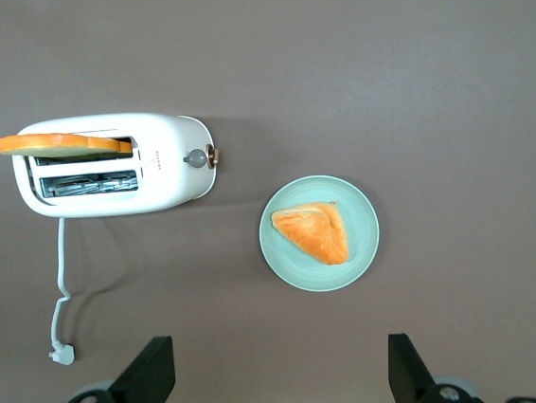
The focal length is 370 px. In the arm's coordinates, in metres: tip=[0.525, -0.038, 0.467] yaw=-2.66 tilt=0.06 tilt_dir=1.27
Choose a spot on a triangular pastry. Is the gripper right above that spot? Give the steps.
Triangular pastry: pixel (312, 225)
Where the gripper would land: (314, 191)
Gap right in the picture ≈ -0.002 m
Gap up in the picture ≈ -0.049 m
Picture right, in the arm's axes = (cos(yaw), sin(yaw)) = (cos(-2.66), sin(-2.66)) = (-0.886, -0.463)
Picture up, in the arm's axes = (-sin(yaw), cos(yaw)) = (0.463, -0.886)
Move = gap right * picture right + gap up * picture up = -0.002 * (-0.886, -0.463) + (-0.049) * (0.463, -0.886) = (-0.021, 0.044) m
New position = tip + move = (0.525, -0.038) + (-0.021, 0.044) = (0.504, 0.006) m
Length of the move = sqrt((-0.021)^2 + 0.044^2) = 0.049 m
Lined up (within 0.02 m)? 0.049 >= 0.02, so no
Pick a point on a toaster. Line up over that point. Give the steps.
Toaster: pixel (169, 170)
Where the gripper would land: (314, 191)
Gap right in the picture ≈ -0.177 m
Gap up in the picture ≈ 0.050 m
Picture right, in the arm's axes = (cos(yaw), sin(yaw)) = (cos(-2.66), sin(-2.66)) = (-0.886, -0.463)
Picture up, in the arm's axes = (-sin(yaw), cos(yaw)) = (0.463, -0.886)
Move = gap right * picture right + gap up * picture up = -0.177 * (-0.886, -0.463) + 0.050 * (0.463, -0.886) = (0.180, 0.038) m
New position = tip + move = (0.525, -0.038) + (0.180, 0.038) = (0.705, 0.000) m
Length of the move = sqrt(0.180^2 + 0.038^2) = 0.184 m
Already lined up (within 0.02 m)? 0.184 >= 0.02, so no
